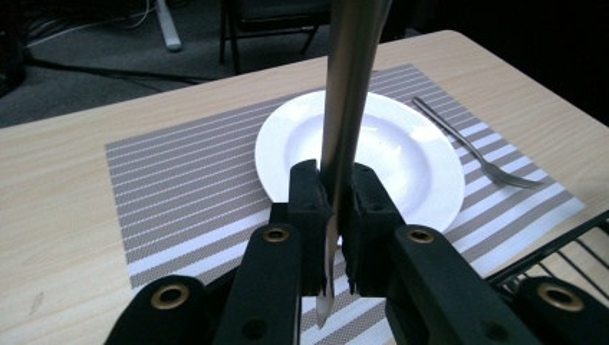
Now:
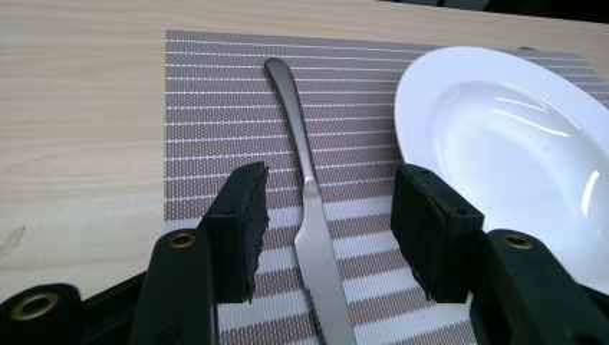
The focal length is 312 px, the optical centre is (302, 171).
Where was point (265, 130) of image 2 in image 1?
[182, 190]
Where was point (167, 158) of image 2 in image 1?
[121, 227]
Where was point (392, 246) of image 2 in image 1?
hidden
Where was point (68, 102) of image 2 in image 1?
[50, 212]
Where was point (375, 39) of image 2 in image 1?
[254, 102]
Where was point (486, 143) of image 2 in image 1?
hidden
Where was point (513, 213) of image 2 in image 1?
hidden
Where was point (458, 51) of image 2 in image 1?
[300, 99]
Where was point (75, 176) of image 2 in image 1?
[66, 254]
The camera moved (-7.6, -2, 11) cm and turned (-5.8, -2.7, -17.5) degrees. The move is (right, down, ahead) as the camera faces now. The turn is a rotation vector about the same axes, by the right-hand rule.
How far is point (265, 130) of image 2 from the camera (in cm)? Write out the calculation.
Match in image 1: (182, 190)
Lens distortion: small
Corrected for the turn = (182, 190) rotated by (5.8, 2.7, 17.5) degrees = (202, 124)
Disparity in x = 202 - 265 = -63 px
Pixels from centre = 202 - 302 = -100 px
Depth = (focal length × move right - pixels from centre × move ahead) / disparity = (312 × (-7.6) - (-100) × 11) / (-63) = (-2371.2 - (-1100)) / (-63) = -1271.2 / (-63) = 20.2 cm
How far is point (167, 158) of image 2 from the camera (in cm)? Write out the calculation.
Match in image 1: (121, 227)
Lens distortion: small
Corrected for the turn = (121, 227) rotated by (5.8, 2.7, 17.5) degrees = (137, 141)
Disparity in x = 137 - 167 = -30 px
Pixels from centre = 137 - 302 = -165 px
Depth = (focal length × move right - pixels from centre × move ahead) / disparity = (312 × (-7.6) - (-165) × 11) / (-30) = (-2371.2 - (-1815)) / (-30) = -556.2 / (-30) = 18.5 cm
